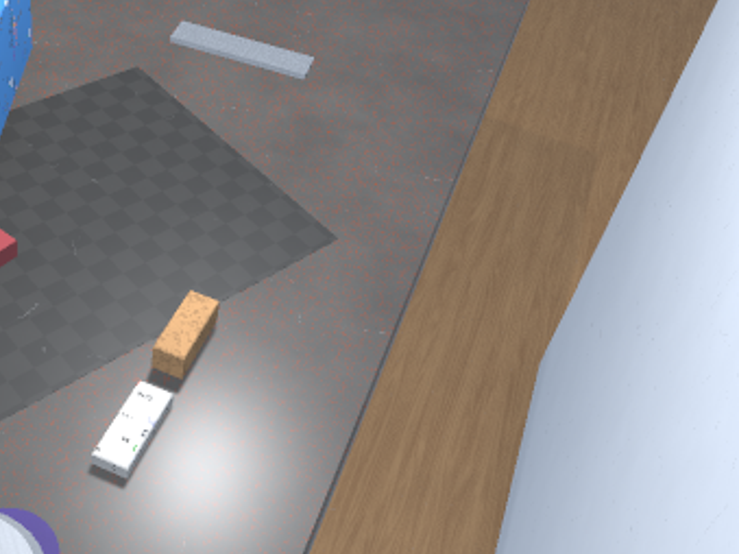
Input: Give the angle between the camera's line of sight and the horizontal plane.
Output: 44°
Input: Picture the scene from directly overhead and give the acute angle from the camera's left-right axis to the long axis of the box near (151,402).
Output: 73°
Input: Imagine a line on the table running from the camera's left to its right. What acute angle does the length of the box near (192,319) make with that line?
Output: 73°
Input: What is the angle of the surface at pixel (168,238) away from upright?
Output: 90°
